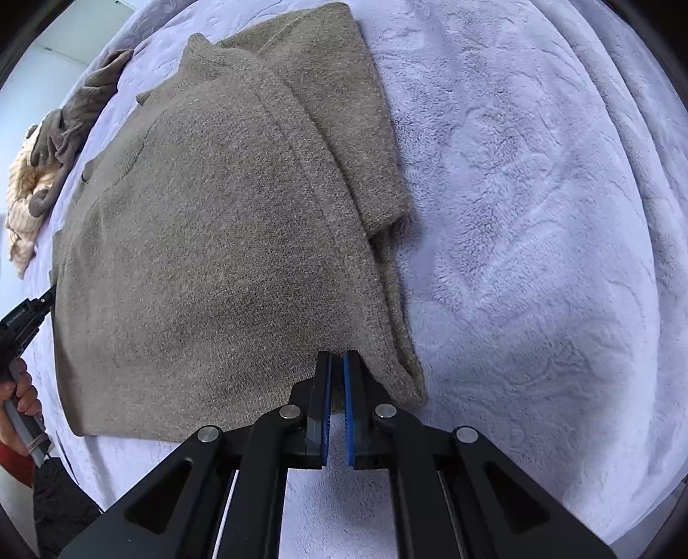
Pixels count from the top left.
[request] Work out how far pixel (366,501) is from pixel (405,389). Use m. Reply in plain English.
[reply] As the crow flies, pixel (366,501) to pixel (405,389) is 0.060 m.
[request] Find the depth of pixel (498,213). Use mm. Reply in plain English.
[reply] Relative to the camera, pixel (498,213) sits at a depth of 88 mm.
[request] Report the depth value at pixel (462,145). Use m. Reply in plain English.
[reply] Relative to the camera, pixel (462,145) sits at a depth of 0.091 m.
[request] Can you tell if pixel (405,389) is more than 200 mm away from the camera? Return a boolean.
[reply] False
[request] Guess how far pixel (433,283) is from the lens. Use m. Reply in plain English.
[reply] Looking through the camera, pixel (433,283) is about 0.097 m away.
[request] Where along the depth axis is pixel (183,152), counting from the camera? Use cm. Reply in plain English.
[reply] Pixel (183,152) appears at a camera distance of 10.0 cm.
